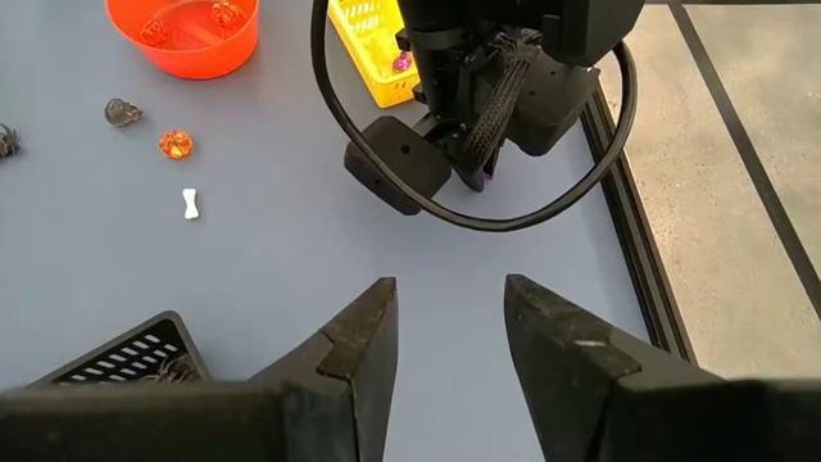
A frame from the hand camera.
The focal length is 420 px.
- Annotating this image, I draw a line starting at the white bone and ending at the gripper. Does it head right or left?
- Right
- Which half of the picture (left or right) would you mask so that the white bone stays visible?
- Right
